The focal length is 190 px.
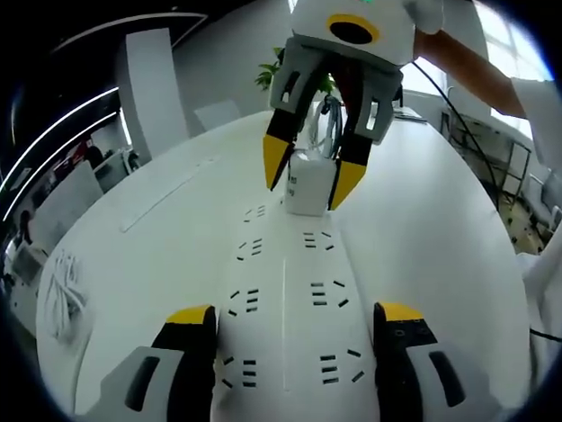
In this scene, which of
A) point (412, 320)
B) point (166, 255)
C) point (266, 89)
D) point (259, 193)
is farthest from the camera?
point (266, 89)

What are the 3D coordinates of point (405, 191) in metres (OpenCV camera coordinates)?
(0.171, -0.029, 0.221)

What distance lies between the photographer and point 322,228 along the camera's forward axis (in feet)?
0.50

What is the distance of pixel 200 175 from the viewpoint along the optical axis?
0.39m

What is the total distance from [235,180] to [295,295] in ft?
0.86

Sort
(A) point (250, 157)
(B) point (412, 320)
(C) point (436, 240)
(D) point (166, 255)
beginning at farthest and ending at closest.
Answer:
(A) point (250, 157)
(D) point (166, 255)
(C) point (436, 240)
(B) point (412, 320)

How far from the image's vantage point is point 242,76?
2.13m

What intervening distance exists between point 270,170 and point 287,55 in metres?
0.10

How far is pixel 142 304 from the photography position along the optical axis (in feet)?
0.46

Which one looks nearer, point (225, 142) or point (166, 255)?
point (166, 255)

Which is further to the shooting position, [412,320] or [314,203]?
[314,203]

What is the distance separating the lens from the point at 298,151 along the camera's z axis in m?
0.15

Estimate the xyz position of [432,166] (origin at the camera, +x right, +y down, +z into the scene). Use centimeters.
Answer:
(29.1, -9.1, 27.3)

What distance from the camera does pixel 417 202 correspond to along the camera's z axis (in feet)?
0.65

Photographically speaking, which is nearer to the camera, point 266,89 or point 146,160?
point 266,89

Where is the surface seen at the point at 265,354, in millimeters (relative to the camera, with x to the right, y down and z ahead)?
(-8, 70, 74)

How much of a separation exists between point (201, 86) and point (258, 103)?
1.09 m

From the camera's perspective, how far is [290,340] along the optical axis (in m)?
0.08

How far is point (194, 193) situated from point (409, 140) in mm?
526

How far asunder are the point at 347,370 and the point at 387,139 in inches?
19.86

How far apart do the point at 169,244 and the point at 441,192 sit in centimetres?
38.7

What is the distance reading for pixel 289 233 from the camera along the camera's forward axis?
0.15 m

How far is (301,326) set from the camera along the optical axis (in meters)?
0.09
